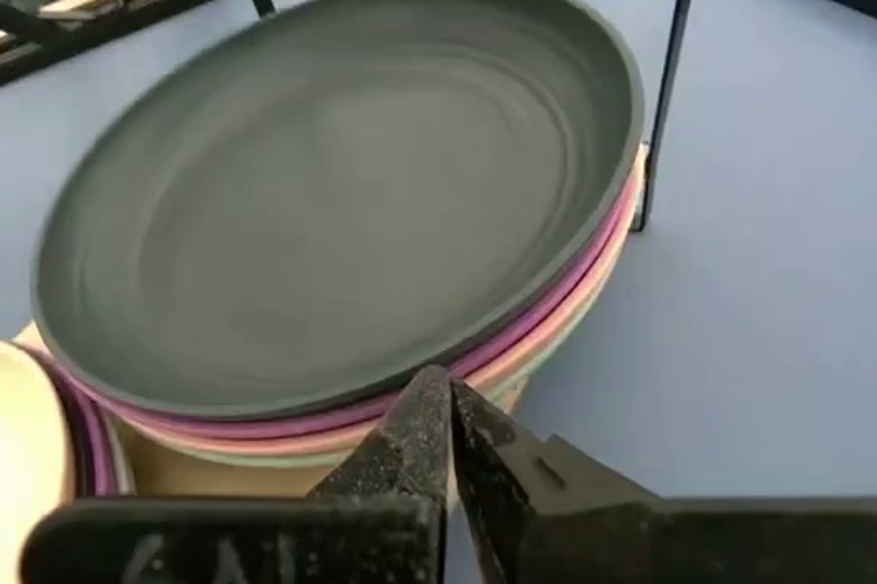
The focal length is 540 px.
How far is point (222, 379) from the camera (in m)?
0.156
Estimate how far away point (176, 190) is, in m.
0.210
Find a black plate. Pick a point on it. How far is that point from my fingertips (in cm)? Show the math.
Where the fingertips would meet: at (438, 384), depth ≈ 10.9 cm
Black plate: at (346, 191), depth ≈ 19.1 cm
Ahead = object depth - fingertip depth = 19.1 - 10.9 = 8.2 cm
Right of the fingertips ≈ -2.5 cm
Down from the fingertips ≈ -5.5 cm
Distance = √(ahead² + right² + down²) = √(8.2² + (-2.5)² + (-5.5)²) = 10.2 cm
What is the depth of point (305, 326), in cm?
16.2
